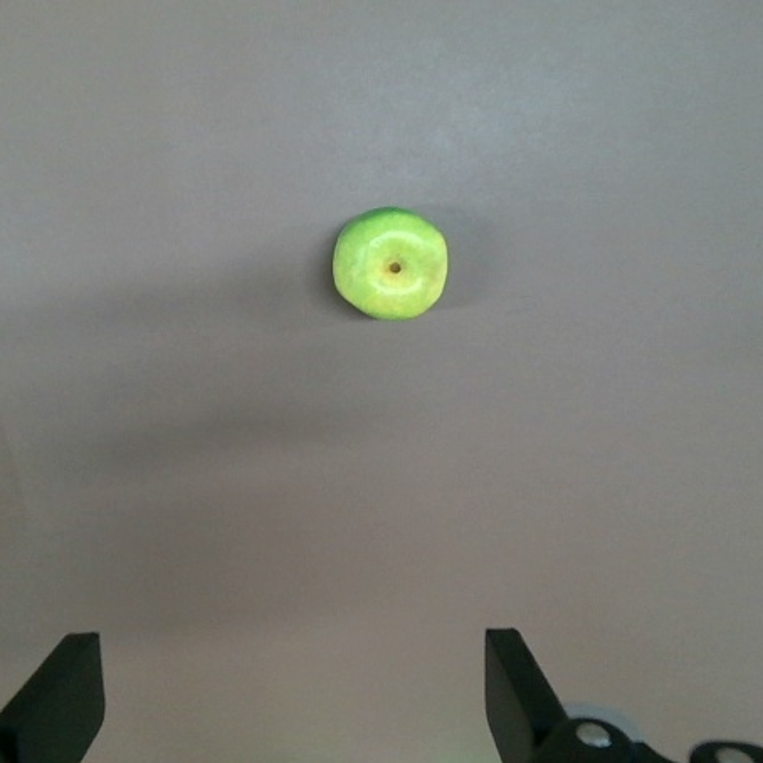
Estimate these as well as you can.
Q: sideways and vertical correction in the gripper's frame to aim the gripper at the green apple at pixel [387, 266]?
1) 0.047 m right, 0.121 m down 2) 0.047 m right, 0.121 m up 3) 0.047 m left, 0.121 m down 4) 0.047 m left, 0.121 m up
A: 2)
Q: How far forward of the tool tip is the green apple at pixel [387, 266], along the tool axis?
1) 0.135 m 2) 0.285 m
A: 2)
